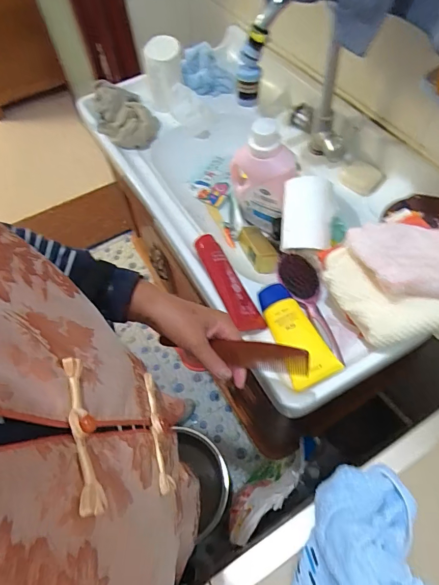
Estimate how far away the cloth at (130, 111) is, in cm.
93.4
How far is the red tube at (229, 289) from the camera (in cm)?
65.5
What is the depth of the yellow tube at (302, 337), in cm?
60.2
